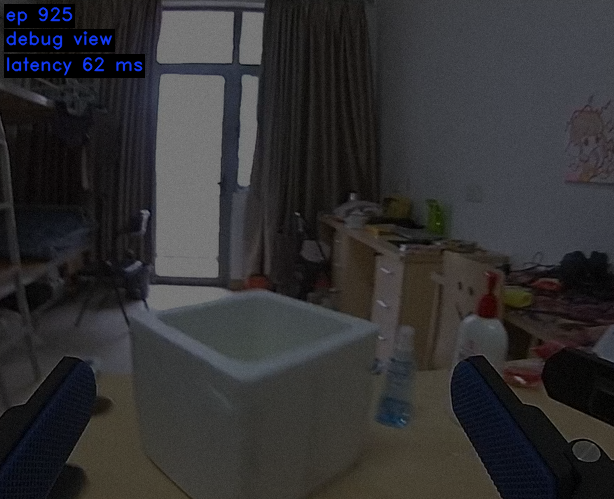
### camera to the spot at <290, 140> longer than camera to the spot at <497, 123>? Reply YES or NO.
YES

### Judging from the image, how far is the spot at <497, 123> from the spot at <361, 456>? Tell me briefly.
roughly 1.98m

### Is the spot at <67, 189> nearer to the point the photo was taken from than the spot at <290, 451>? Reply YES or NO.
NO

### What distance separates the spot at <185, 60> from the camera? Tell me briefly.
Roughly 3.62m.

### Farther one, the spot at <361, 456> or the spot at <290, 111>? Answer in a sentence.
I'd go with the spot at <290, 111>.

